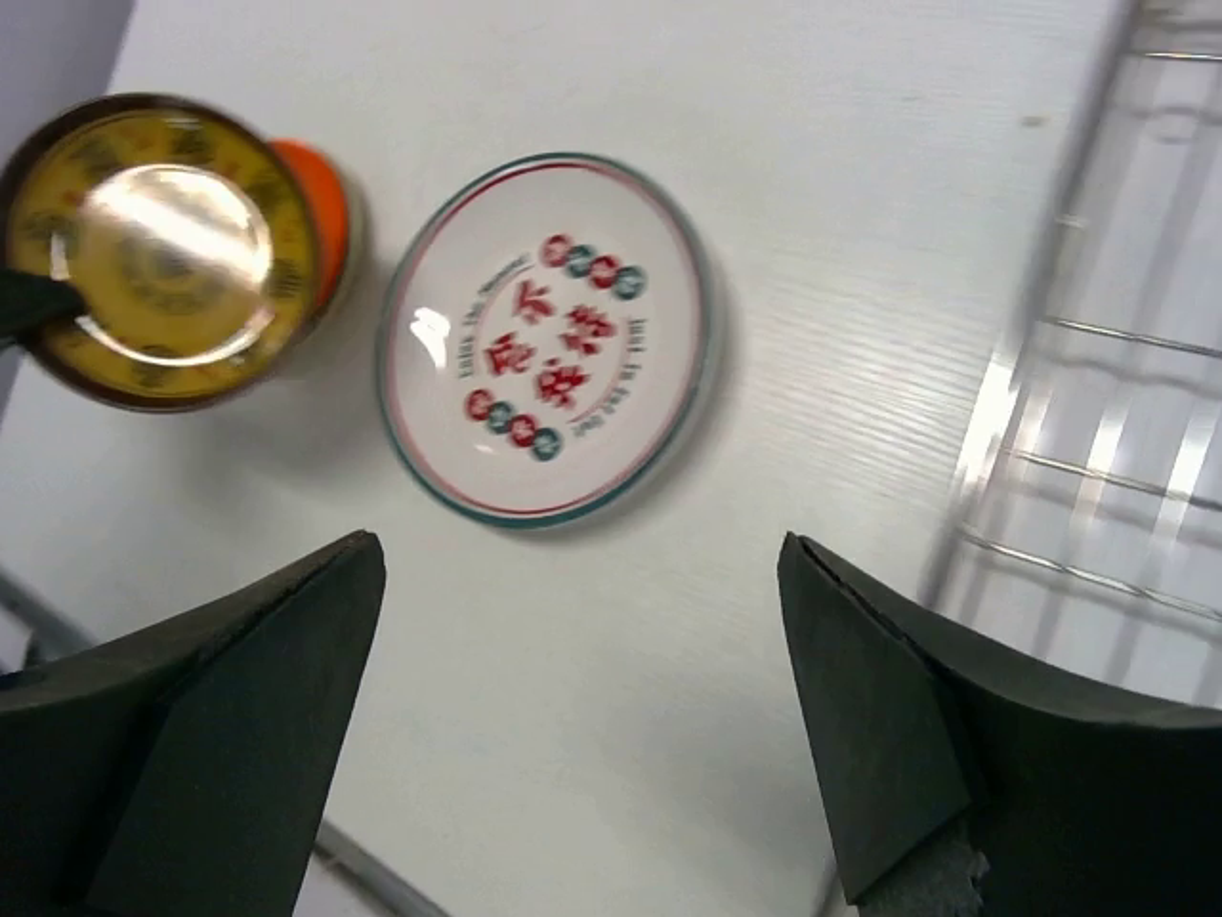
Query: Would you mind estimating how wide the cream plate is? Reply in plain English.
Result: My estimate is 19.6 centimetres.
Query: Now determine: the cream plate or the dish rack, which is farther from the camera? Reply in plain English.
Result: It's the cream plate.
